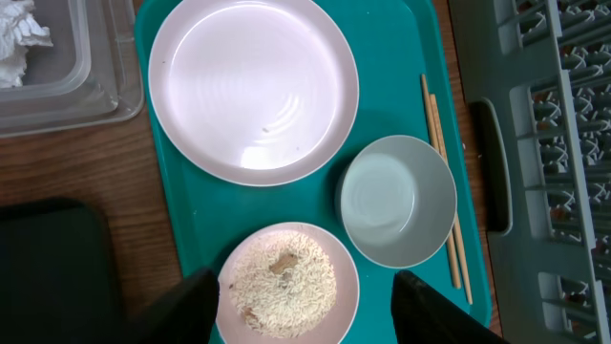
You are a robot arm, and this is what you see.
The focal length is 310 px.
- the small white bowl at pixel column 395, row 200 grasp width: 11.6 centimetres
- further back: the white tissue or the small white bowl at pixel column 395, row 200: The small white bowl
- measured depth of the teal tray: 28.1 centimetres
